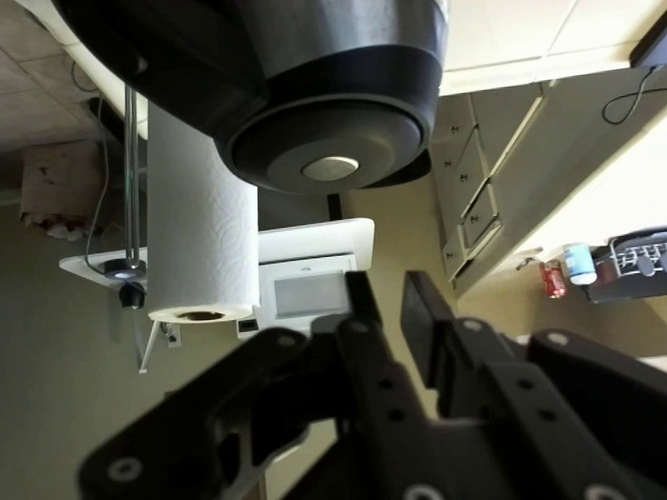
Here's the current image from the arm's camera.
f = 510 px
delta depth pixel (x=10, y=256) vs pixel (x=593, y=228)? It's 3.4 feet deeper.
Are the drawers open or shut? The drawers appear to be shut.
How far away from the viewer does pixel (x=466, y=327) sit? 0.4 feet.
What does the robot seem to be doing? Possibly reaching toward a black and silver object
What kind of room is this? It looks like a kitchen with pale counters and drawers.
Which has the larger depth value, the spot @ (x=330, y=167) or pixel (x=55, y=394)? It's pixel (x=55, y=394).
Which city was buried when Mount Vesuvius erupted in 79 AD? The Roman city of Pompeii was buried by the eruption.
